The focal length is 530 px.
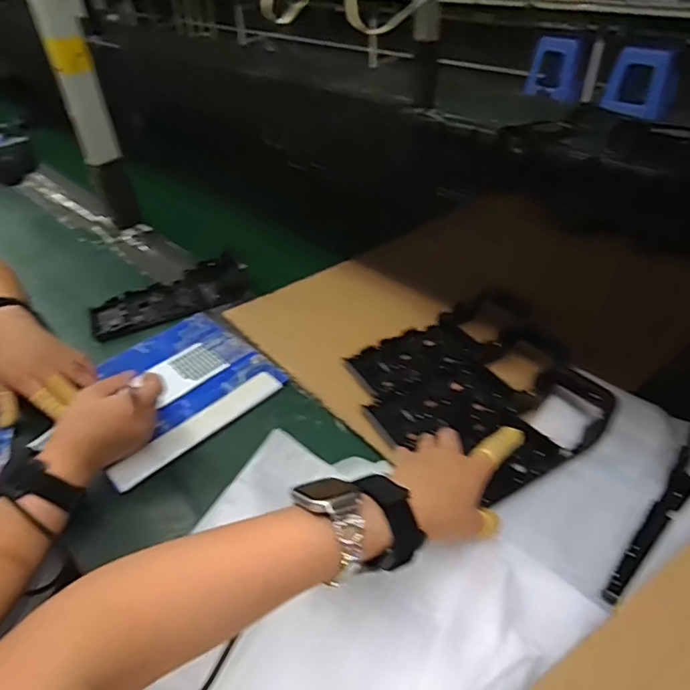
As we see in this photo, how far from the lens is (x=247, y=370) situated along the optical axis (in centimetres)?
61.7

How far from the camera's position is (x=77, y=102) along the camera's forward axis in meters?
0.818

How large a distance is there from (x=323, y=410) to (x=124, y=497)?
0.212 metres

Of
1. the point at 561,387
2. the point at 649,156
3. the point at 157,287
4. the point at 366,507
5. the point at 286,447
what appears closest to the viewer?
the point at 366,507

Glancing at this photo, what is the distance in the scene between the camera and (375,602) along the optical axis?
385 mm

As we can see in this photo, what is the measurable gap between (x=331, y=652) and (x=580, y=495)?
245mm

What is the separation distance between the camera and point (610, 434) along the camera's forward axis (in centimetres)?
51.1

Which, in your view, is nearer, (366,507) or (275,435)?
(366,507)

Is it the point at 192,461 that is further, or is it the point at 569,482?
the point at 192,461

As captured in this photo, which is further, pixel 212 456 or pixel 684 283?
pixel 684 283

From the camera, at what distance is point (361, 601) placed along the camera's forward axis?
387 millimetres

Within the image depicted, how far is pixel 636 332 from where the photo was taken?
75.3 centimetres

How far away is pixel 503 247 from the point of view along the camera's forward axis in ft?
2.876

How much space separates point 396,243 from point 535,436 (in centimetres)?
46.5

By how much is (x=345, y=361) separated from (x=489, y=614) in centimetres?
30.8

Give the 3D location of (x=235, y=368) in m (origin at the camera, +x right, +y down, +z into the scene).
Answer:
(-0.128, 0.028, 0.618)

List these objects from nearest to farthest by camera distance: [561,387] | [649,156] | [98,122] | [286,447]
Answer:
[286,447] < [561,387] < [98,122] < [649,156]

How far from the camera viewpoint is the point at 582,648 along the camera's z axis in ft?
1.070

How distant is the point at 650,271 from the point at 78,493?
78.7 centimetres

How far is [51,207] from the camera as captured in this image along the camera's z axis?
101.1cm

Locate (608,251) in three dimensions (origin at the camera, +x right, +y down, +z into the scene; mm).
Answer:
(406, -144, 812)

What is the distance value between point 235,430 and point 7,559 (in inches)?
8.65

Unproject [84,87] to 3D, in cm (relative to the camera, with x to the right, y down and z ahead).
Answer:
(-40.2, -39.7, 81.3)
